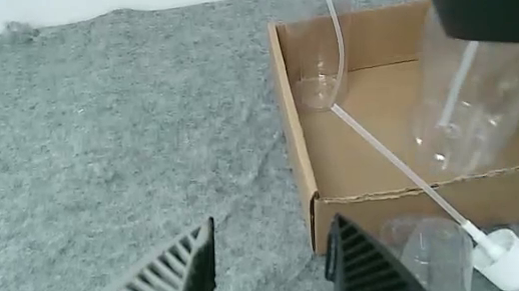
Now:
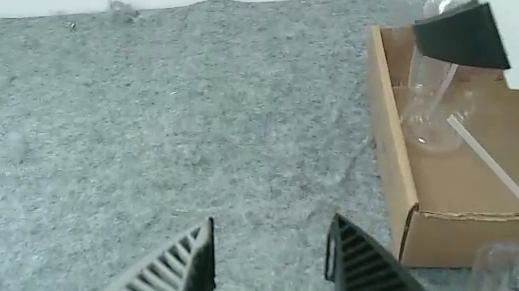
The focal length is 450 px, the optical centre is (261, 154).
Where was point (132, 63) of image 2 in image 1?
[36, 84]
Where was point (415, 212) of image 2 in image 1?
[316, 200]
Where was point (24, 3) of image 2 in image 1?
out of view
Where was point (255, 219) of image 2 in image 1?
[174, 228]
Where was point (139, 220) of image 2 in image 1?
[53, 247]
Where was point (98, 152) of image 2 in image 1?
[4, 182]
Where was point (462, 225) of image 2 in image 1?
[361, 206]
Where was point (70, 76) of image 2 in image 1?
out of view
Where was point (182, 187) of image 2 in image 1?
[96, 206]
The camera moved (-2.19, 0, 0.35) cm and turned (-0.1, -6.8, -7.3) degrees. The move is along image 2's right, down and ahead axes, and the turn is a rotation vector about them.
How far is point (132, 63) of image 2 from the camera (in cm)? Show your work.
In image 1: (36, 84)
Lens distortion: small
With the camera's turn undone = (36, 84) rotated by (0.1, 6.8, 7.3) degrees = (109, 63)
Shift in x = 109 − 132 = -23 px
Pixels from centre = 109 − 261 = -152 px
Depth = (focal length × move right − pixels from centre × move ahead) ÷ shift = (450 × (-2.19) − (-152) × 0.35) ÷ (-23) = (-985.5 − (-53.2)) ÷ (-23) = -932.3 ÷ (-23) = 40.5 cm
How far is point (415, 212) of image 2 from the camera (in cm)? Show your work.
In image 1: (316, 200)
Lens distortion: small
With the camera's turn undone = (316, 200) rotated by (0.1, 6.8, 7.3) degrees = (365, 210)
Shift in x = 365 − 415 = -50 px
Pixels from centre = 365 − 261 = 104 px
Depth = (focal length × move right − pixels from centre × move ahead) ÷ shift = (450 × (-2.19) − 104 × 0.35) ÷ (-50) = (-985.5 − 36.4) ÷ (-50) = -1021.9 ÷ (-50) = 20.4 cm
